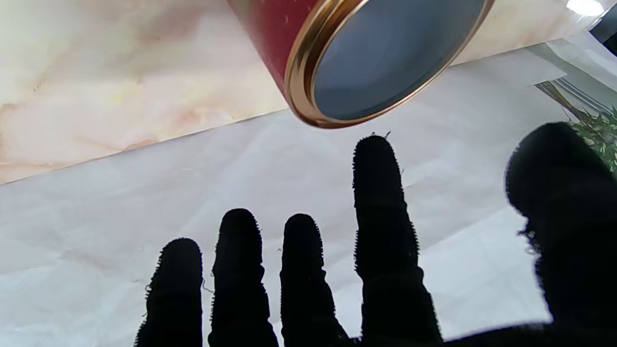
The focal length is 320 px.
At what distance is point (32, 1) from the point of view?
195mm

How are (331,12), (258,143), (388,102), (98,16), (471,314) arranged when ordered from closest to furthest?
(331,12)
(388,102)
(98,16)
(471,314)
(258,143)

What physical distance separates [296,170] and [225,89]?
0.126 meters

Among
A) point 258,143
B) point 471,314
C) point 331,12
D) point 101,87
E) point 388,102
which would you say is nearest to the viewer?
point 331,12

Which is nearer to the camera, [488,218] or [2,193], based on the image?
[2,193]

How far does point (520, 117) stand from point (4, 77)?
0.687 metres

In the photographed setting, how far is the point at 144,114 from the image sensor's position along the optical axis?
31.0 centimetres

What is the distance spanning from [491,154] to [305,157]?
302 millimetres

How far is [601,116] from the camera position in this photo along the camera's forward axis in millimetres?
598

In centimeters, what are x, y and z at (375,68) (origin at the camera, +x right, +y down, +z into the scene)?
(2.7, -4.2, 12.8)

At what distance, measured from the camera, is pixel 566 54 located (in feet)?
2.274

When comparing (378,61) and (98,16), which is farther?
(98,16)

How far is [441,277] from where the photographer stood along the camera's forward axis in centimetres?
34.2

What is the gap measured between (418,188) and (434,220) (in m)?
0.050

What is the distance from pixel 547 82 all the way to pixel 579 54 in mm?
161

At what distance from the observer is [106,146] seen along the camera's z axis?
0.318 m

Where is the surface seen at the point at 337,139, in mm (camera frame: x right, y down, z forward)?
(41, -48, 452)

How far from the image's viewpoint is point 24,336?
0.225m

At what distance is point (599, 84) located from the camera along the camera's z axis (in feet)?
2.137

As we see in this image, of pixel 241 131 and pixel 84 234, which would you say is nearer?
pixel 84 234

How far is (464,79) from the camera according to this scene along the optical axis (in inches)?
23.53

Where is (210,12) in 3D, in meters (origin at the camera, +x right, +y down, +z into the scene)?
(-0.081, -0.131, 0.259)
